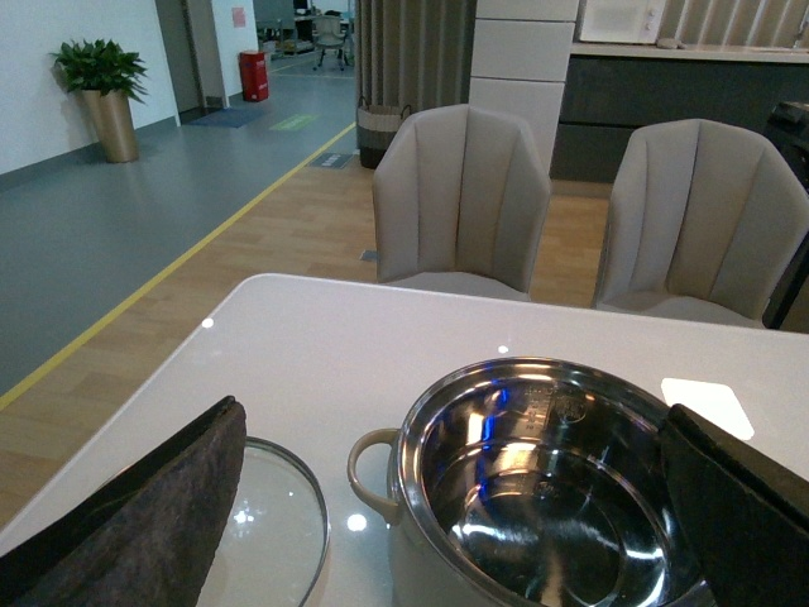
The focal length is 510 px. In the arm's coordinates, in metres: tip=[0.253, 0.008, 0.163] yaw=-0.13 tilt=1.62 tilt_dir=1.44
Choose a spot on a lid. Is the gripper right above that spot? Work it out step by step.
Lid: pixel (273, 530)
Going straight down, the gripper lands: below the image
Gap right in the image ≈ -0.117 m
Gap up in the image ≈ 0.239 m
Image right, in the arm's axes = (cos(yaw), sin(yaw)) = (cos(-0.13), sin(-0.13)) = (0.992, -0.130)
Image up, in the arm's axes = (-sin(yaw), cos(yaw)) = (0.130, 0.992)
Move = gap right × image right + gap up × image up = -0.117 × (0.992, -0.130) + 0.239 × (0.130, 0.992) = (-0.085, 0.252) m
New position = tip + move = (0.253, 0.008) + (-0.085, 0.252) = (0.168, 0.260) m
Distance to move = √((-0.085)² + 0.252²) = 0.266 m
Lined up (within 0.02 m)? 0.266 ≥ 0.02, so no
